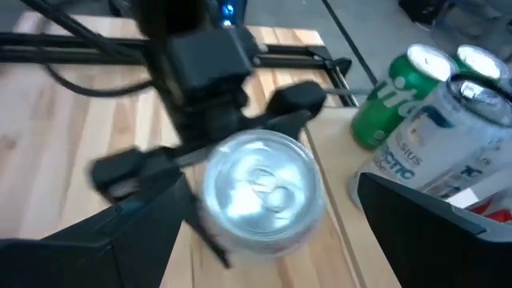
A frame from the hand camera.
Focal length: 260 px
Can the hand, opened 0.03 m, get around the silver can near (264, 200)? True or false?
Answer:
False
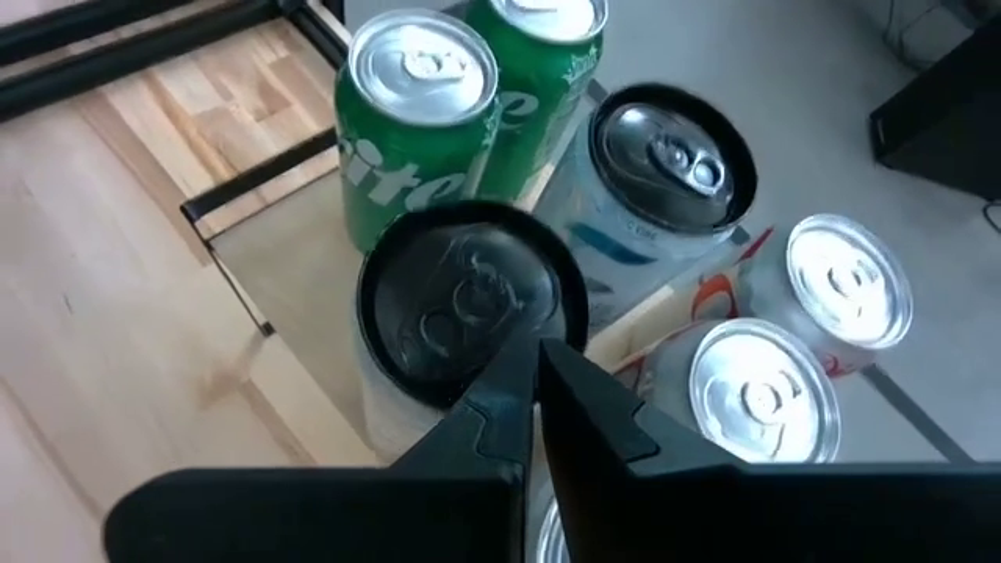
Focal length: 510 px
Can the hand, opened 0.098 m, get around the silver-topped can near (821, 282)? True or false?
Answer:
True
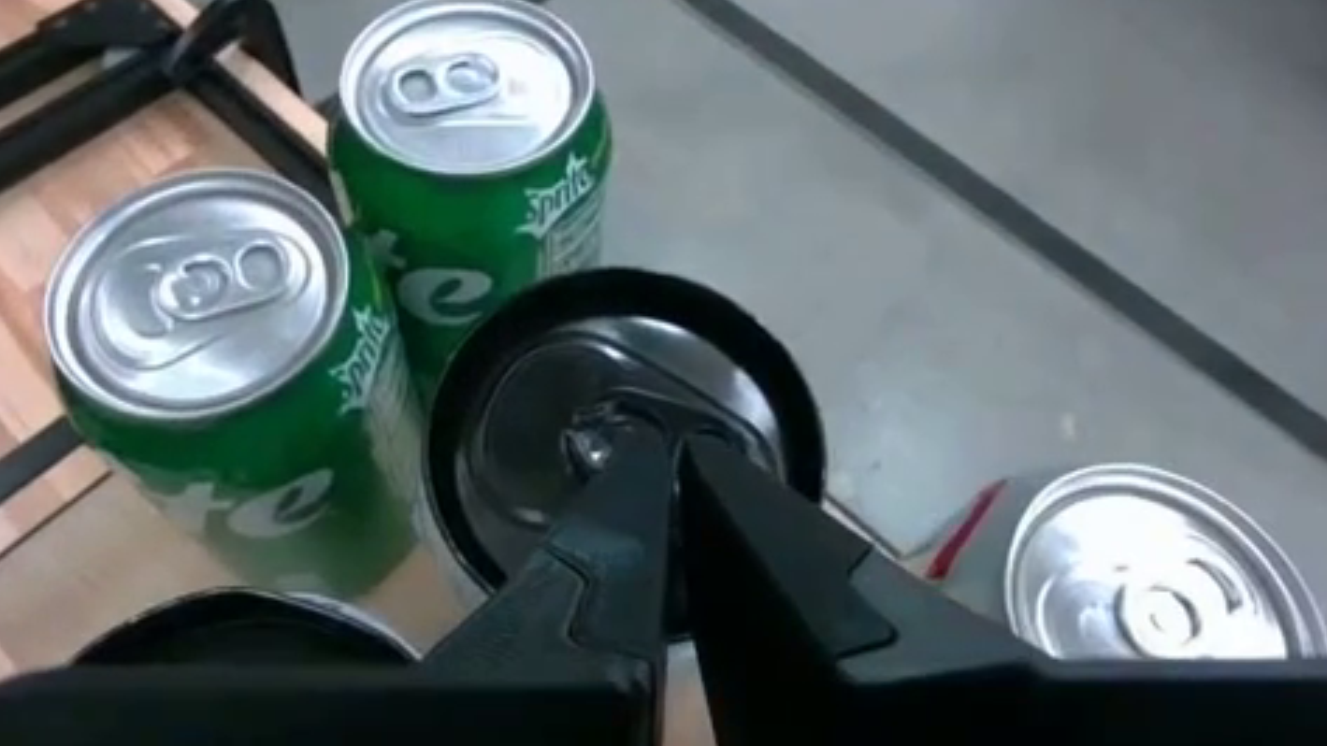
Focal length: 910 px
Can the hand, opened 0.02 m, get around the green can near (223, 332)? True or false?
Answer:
False
